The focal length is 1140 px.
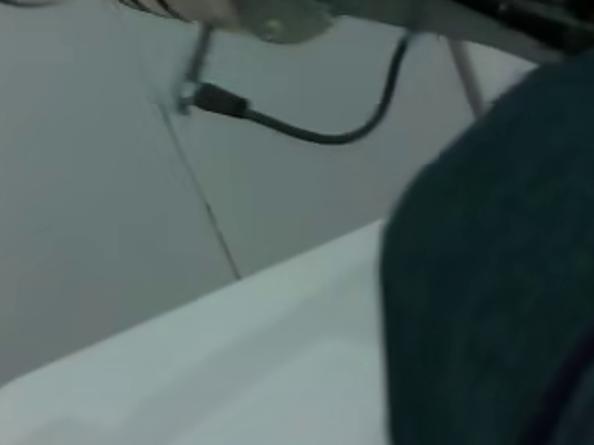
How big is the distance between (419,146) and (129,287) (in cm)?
42.6

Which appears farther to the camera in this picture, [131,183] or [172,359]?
[131,183]

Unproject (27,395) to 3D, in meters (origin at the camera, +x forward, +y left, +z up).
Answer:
(0.631, 0.151, -0.097)

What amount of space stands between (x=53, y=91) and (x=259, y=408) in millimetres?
972

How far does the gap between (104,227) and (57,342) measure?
18.0 cm

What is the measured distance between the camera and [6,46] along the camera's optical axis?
138.7 cm

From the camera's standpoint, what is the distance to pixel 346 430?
0.473 metres

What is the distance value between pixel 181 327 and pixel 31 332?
928 millimetres

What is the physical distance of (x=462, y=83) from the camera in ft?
4.856

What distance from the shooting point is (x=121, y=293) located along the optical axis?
1521 millimetres

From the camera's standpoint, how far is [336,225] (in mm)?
1519

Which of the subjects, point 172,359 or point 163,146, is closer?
point 172,359

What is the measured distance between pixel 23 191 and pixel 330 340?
0.970 meters

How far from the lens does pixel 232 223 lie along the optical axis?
1.503 meters

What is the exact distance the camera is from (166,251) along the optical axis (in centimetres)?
150.8

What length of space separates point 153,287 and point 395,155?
0.364 m

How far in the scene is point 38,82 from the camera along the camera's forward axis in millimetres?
1406

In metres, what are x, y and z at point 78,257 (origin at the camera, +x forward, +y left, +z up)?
(1.493, 0.289, -0.046)

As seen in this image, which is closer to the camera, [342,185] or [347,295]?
[347,295]

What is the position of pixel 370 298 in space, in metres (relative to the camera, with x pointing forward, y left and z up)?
(0.588, -0.038, -0.039)

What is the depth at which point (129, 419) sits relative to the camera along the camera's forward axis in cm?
55.6
